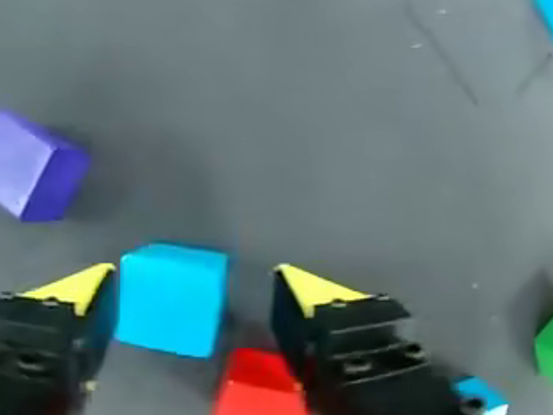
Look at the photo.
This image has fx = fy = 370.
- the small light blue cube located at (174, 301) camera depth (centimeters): 10.1
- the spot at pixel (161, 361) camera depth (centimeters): 13.3
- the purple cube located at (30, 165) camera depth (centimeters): 10.1
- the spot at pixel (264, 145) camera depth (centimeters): 13.5
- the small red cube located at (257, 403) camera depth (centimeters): 10.7
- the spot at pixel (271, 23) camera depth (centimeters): 13.4
